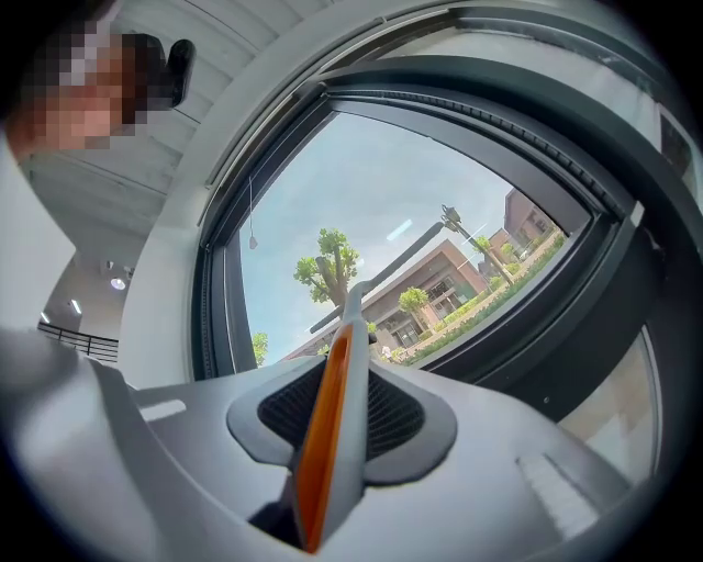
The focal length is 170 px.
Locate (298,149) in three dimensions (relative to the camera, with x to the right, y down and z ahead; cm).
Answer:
(-17.2, -44.3, 48.4)

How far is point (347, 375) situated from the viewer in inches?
3.28

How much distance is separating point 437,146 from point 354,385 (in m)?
0.35

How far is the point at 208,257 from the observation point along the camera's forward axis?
1.937 feet

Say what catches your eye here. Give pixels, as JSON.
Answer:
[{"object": "blade", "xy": [386, 272]}, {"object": "orange handle", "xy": [327, 428]}]

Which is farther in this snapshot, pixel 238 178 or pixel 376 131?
pixel 238 178

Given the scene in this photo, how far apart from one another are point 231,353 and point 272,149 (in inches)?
27.15

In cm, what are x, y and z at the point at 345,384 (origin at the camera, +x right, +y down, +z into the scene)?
(-0.1, 5.7, 7.8)

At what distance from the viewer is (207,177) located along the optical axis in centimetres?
89.7

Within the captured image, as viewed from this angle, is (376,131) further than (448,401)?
Yes

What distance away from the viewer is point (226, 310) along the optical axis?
1.715ft

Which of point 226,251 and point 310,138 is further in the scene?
point 226,251

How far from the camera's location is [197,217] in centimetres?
71.7

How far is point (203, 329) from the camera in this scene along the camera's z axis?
1.397 feet

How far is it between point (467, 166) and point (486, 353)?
25.9cm

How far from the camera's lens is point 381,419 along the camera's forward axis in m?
0.07

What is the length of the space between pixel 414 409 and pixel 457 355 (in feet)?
0.31

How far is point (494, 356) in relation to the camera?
9.6 cm
